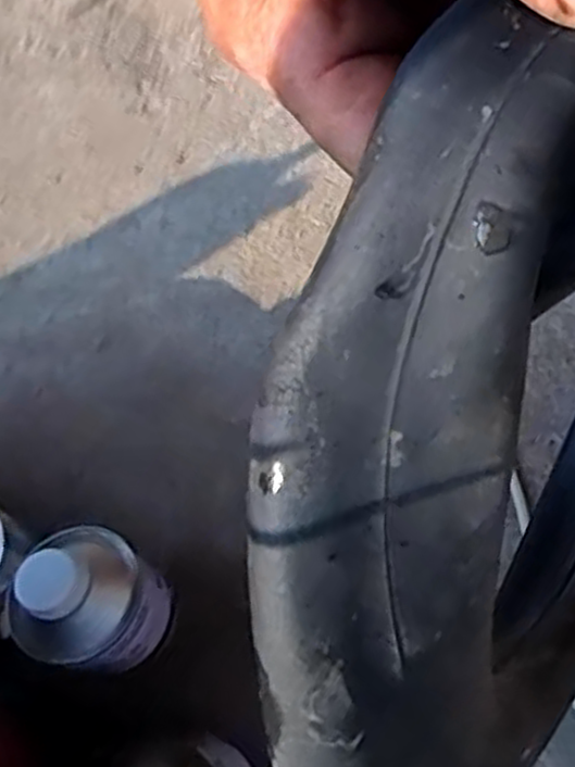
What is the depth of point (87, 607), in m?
0.392
